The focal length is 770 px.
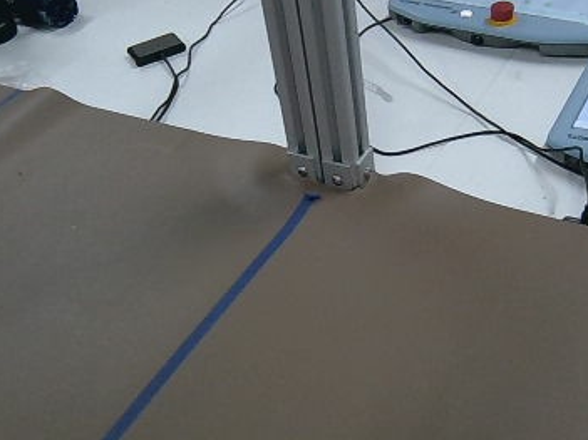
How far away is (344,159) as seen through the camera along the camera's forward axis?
616 mm

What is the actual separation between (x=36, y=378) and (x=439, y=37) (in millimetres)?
714

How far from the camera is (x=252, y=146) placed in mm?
702

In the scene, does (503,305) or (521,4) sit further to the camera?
(521,4)

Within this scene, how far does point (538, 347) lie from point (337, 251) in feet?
0.541

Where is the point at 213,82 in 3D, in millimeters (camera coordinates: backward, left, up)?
(-1029, 106, 181)

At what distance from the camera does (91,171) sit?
71.1 cm

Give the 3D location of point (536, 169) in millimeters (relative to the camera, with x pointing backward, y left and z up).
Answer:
(-787, -248, 51)

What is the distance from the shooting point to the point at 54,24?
1219 millimetres

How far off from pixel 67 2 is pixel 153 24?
145 millimetres

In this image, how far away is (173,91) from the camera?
1.021 metres

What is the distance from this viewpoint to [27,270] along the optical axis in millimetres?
617

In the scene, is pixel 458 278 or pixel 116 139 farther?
pixel 116 139

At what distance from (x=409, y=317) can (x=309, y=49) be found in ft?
0.677

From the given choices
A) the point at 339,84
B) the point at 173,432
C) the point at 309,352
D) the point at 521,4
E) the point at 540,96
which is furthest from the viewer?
the point at 521,4

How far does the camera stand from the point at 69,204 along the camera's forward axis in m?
0.677

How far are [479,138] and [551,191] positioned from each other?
11.9 centimetres

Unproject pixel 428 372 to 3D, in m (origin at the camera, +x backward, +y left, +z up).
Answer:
(-0.482, -0.084, -0.096)

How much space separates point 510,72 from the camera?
93.7 cm

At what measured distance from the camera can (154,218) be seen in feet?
2.115

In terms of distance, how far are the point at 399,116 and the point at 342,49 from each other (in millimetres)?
361

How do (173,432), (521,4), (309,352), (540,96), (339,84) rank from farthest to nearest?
(521,4) > (540,96) > (339,84) > (309,352) > (173,432)

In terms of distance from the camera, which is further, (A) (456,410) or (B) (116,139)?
(B) (116,139)
